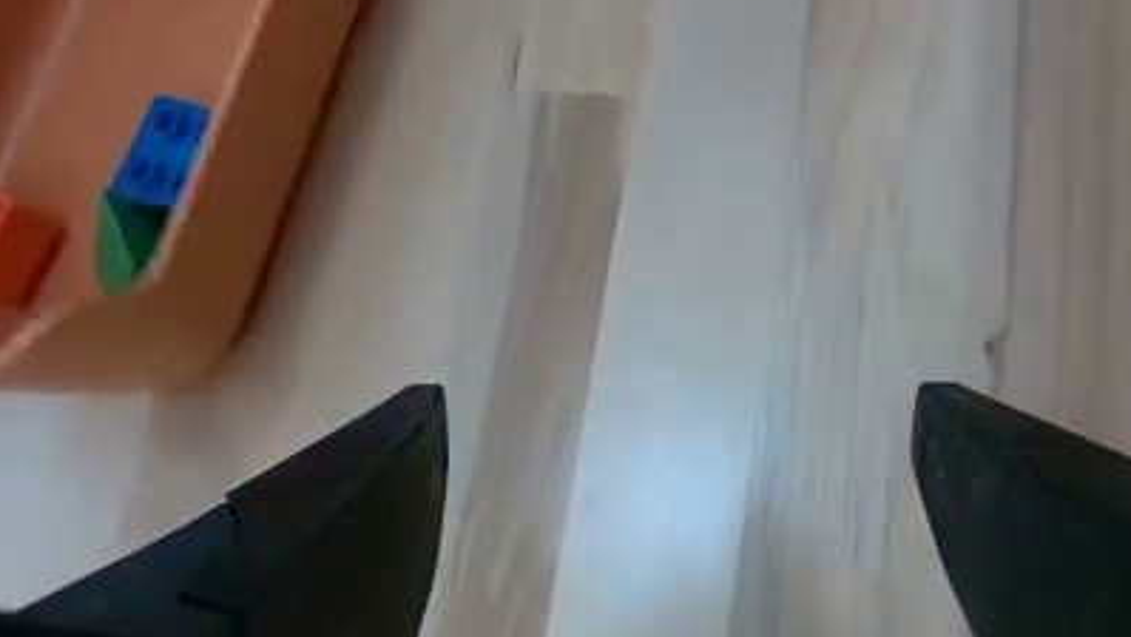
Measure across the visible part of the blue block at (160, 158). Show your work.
Physical size ≈ 3.1 cm
Edge pixels: (140, 199), (189, 103)
Size in pixels = √((189 − 140)² + (199 − 103)²) = 108 px
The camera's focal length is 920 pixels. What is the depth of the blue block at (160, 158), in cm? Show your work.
Distance = focal length × physical size / size in pixels = 920 × 3.1 / 108 = 26.4 cm
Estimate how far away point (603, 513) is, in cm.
22.9
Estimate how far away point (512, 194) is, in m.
0.260
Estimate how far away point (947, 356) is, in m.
0.219
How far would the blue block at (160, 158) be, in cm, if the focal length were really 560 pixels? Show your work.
Distance = focal length × physical size / size in pixels = 560 × 3.1 / 108 = 16.1 cm
